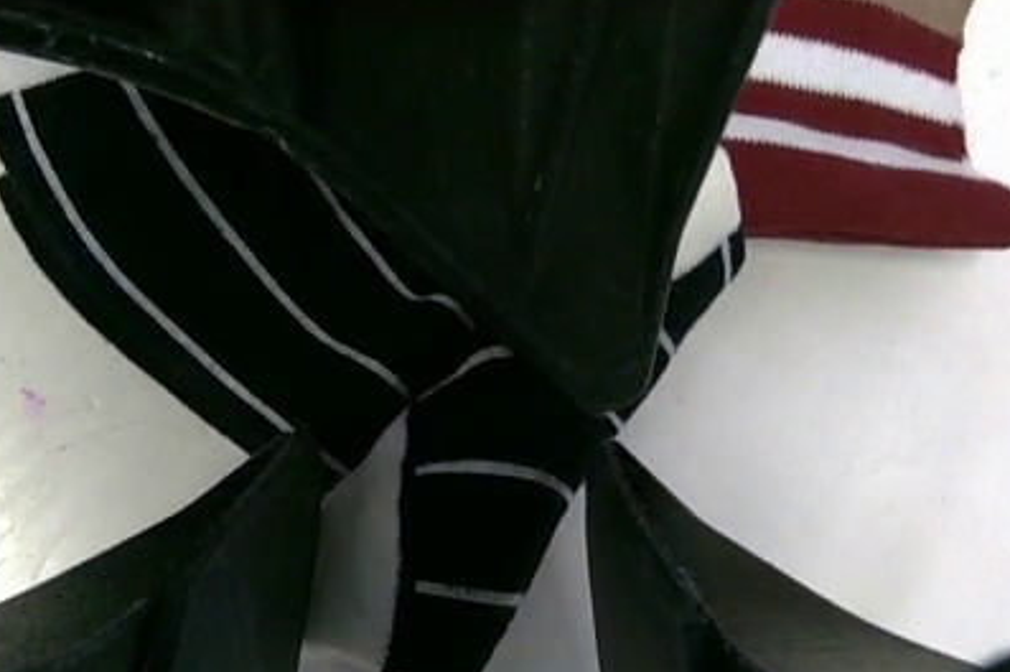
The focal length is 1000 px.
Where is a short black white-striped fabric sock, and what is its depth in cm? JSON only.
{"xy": [230, 276], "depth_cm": 15.9}
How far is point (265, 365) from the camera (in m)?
0.160
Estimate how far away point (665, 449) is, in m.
0.186
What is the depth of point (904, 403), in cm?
20.4
